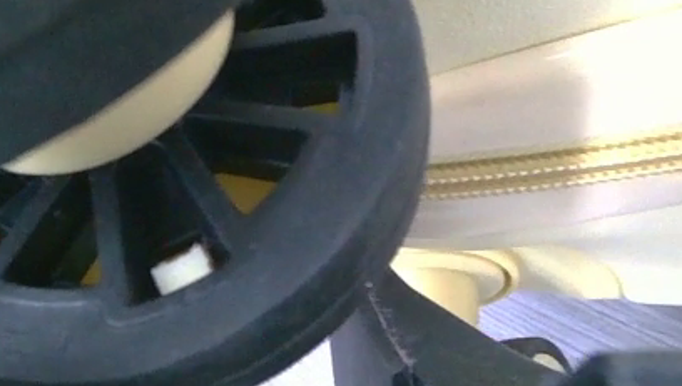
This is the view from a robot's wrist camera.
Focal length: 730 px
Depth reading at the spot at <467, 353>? 8.5 cm.
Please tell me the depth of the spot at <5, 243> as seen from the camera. 5.8 cm.
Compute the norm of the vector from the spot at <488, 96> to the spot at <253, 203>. 7.6 cm.
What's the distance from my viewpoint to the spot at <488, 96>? 12.9 cm.
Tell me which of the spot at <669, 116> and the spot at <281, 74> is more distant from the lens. The spot at <669, 116>.
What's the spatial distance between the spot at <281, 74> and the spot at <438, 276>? 12.2 cm.
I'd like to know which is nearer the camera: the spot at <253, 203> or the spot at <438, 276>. The spot at <253, 203>.
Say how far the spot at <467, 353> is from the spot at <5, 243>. 5.2 cm.
